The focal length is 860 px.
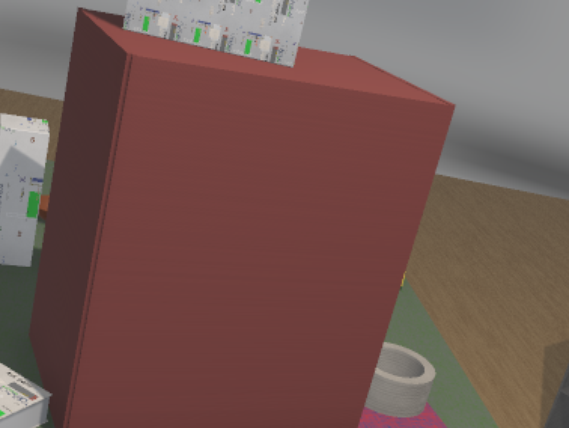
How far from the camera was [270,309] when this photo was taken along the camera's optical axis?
884mm

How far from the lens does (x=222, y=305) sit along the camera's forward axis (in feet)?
2.817

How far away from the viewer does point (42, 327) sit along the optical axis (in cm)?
96.6

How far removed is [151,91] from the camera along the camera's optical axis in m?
0.747

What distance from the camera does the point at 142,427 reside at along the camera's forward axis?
877 mm

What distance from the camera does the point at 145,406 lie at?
0.868 m

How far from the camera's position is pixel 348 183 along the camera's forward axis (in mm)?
862

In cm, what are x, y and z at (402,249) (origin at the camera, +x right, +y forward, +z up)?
(12.6, 92.1, -3.8)

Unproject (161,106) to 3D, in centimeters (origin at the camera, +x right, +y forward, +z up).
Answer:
(-10.7, 75.6, 9.4)

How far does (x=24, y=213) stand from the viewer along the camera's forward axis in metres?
1.186

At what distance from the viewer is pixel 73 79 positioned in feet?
3.002

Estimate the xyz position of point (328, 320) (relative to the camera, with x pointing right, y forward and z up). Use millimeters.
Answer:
(47, 919, -113)
